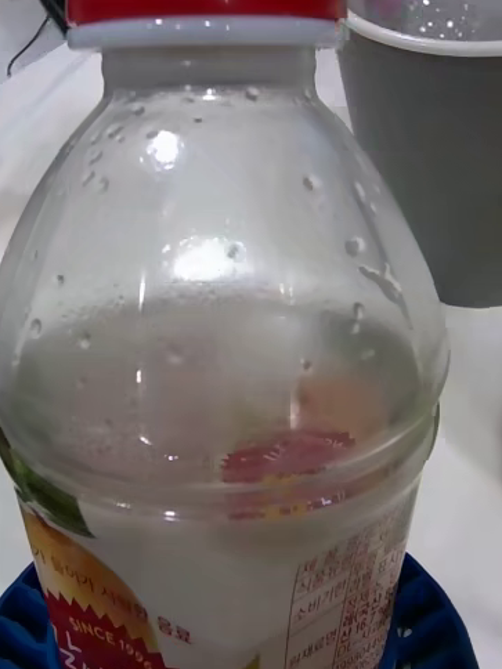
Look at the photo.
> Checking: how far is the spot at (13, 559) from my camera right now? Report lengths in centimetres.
39.9
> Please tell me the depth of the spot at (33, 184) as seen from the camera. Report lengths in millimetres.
631
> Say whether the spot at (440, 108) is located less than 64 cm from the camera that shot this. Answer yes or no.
Yes
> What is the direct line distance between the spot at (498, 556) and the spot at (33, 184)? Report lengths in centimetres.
59.2
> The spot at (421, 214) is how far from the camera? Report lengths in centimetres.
34.9
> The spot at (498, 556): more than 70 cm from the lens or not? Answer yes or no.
No
